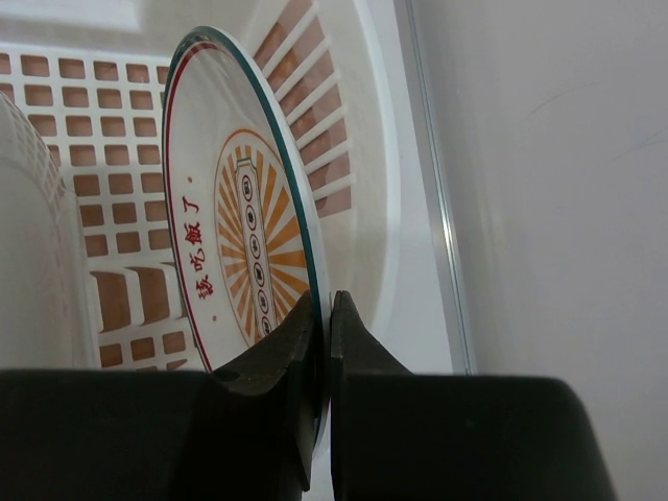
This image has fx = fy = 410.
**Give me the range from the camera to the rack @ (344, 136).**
26 cm

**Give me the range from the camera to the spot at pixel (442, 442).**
3 cm

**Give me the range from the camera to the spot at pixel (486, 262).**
48 cm

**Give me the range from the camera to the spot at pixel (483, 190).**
48 cm

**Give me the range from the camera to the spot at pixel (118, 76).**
31 cm

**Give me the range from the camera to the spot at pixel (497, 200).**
46 cm

